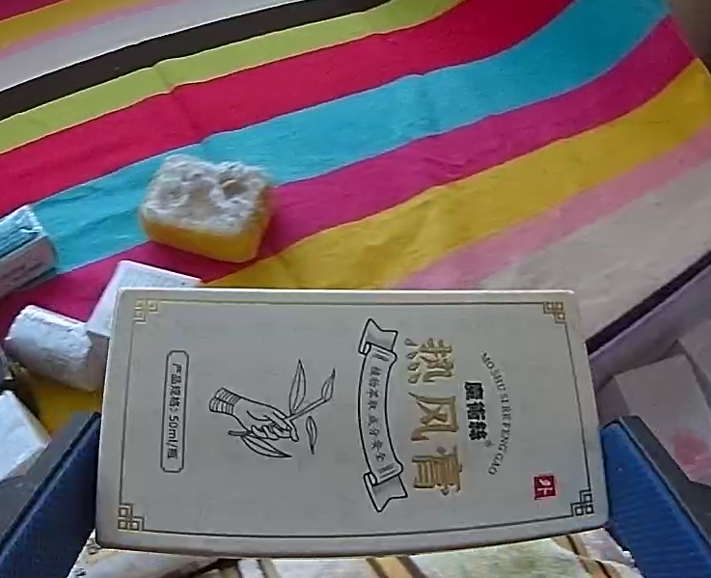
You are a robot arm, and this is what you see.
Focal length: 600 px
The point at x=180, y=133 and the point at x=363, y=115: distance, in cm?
Approx. 12.2 cm.

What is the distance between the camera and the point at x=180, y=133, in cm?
Approx. 36.7 cm.

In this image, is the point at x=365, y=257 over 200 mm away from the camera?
Yep.

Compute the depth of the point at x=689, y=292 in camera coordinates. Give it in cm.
Approx. 32.9 cm.

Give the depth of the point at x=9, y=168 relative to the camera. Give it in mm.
Approx. 342 mm.

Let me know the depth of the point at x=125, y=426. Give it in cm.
Approx. 9.9 cm.

